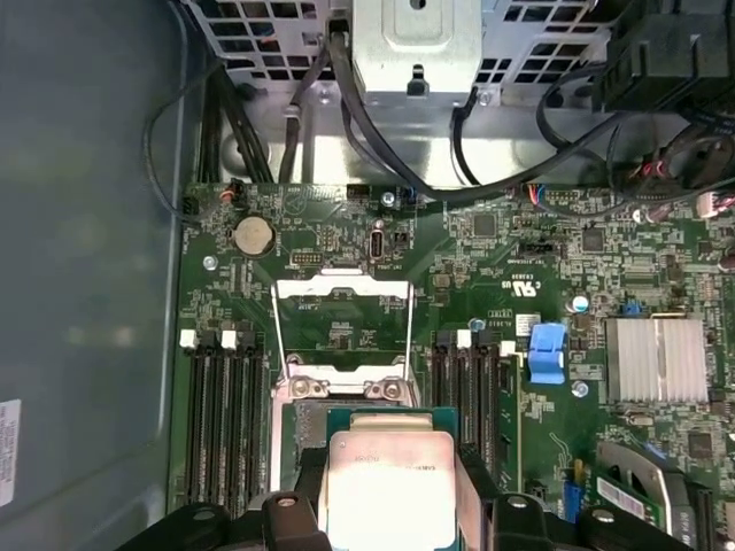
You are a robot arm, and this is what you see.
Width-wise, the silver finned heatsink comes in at 0.05 metres.
